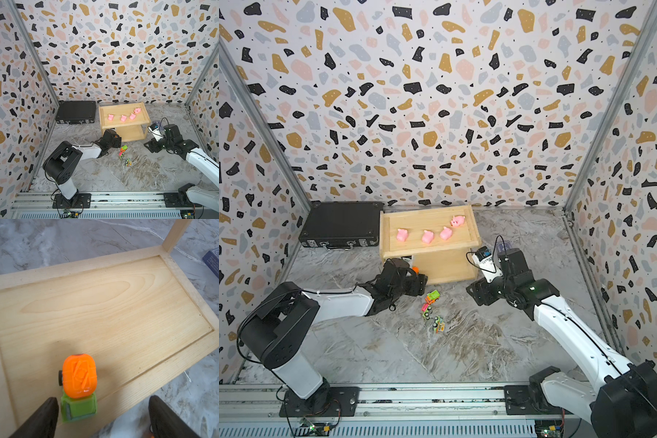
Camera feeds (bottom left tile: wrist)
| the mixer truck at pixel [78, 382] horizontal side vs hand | Left |
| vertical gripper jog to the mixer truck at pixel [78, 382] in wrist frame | Up by 0.8 inches |
